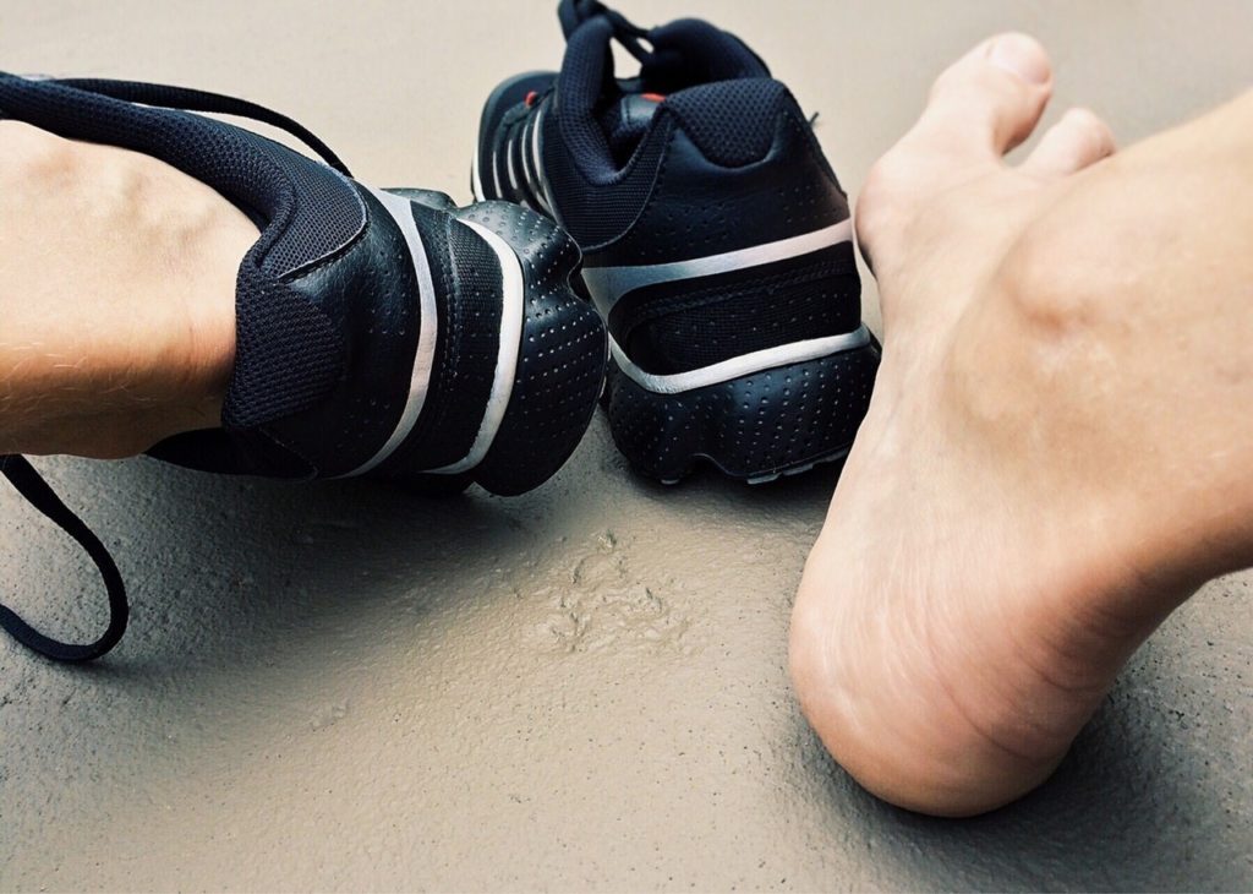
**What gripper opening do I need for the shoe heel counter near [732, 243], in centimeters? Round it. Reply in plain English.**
To grasp the shoe heel counter near [732, 243], the gripper must open about 7 cm.

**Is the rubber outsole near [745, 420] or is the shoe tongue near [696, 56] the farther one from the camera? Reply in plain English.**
Of the pair the rubber outsole near [745, 420] and the shoe tongue near [696, 56], the one farther out is the shoe tongue.

